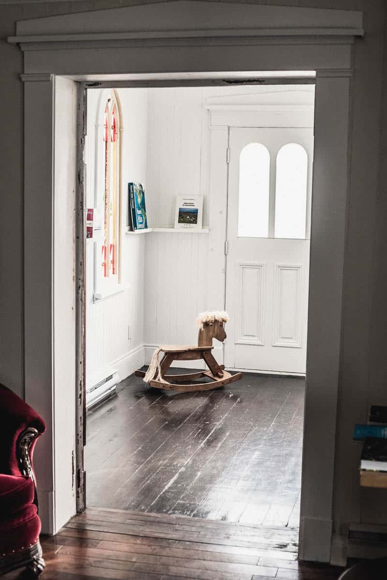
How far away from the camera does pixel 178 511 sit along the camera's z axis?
12.5 feet

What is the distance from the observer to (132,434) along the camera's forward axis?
507cm

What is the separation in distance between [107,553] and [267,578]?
76cm

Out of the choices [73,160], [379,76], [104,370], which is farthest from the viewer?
[104,370]

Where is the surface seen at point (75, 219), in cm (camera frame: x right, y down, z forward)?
(-62, -37, 367)

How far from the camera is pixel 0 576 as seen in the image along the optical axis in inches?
122

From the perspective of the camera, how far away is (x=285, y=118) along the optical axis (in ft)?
21.8

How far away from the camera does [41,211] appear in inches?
136

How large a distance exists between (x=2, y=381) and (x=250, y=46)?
6.72 feet

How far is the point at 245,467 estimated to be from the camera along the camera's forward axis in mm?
4484

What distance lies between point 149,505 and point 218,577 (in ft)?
2.77

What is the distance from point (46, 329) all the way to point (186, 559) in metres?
1.29

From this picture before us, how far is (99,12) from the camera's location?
3.29m

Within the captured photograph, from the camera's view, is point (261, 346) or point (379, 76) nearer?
point (379, 76)

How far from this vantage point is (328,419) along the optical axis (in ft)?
10.6

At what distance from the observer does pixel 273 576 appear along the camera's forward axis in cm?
312

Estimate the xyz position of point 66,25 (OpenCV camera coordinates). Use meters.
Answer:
(-0.60, -1.26, 3.32)

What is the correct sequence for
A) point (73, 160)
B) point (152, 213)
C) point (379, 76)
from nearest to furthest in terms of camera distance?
point (379, 76) < point (73, 160) < point (152, 213)

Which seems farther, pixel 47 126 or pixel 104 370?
pixel 104 370

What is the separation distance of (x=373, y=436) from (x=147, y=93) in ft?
16.2

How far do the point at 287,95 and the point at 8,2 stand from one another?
3.66 metres

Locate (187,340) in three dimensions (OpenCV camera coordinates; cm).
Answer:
(-6, 51, 718)

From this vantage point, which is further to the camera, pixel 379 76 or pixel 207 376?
pixel 207 376
